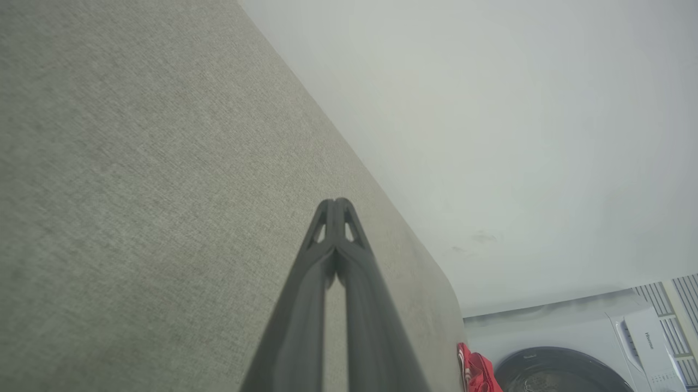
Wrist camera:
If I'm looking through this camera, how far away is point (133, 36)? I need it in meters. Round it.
0.19 m
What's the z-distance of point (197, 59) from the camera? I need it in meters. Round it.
0.24 m
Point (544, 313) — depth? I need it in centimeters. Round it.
107 cm
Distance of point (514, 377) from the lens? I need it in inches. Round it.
40 in
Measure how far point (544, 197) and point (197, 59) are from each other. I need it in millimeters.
882 mm
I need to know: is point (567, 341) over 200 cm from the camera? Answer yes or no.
no
